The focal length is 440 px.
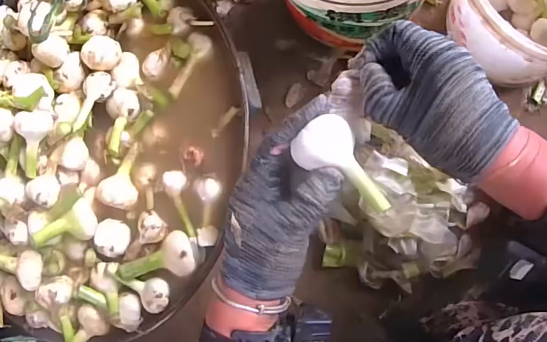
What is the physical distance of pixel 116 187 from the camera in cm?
58.3

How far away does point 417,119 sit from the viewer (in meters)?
0.27

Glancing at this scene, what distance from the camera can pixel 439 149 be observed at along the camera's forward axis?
26.8 cm

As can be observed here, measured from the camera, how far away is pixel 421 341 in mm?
369

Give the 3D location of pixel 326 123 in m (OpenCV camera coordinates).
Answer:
(0.036, -0.032, 0.298)

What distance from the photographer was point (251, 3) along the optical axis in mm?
765

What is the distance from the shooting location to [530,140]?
0.26 metres

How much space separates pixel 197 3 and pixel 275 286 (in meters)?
0.43

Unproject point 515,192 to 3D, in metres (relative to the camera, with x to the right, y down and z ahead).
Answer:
(0.155, 0.014, 0.252)

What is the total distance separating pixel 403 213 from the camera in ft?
2.09

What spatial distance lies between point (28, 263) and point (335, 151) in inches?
19.52

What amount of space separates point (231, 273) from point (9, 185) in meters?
0.41

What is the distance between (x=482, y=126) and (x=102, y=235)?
20.08 inches

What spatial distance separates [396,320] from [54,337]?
0.55 metres

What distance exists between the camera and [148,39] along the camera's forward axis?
618mm

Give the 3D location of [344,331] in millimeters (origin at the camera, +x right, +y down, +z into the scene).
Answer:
(119, 280, 724)

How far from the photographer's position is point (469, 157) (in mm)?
260
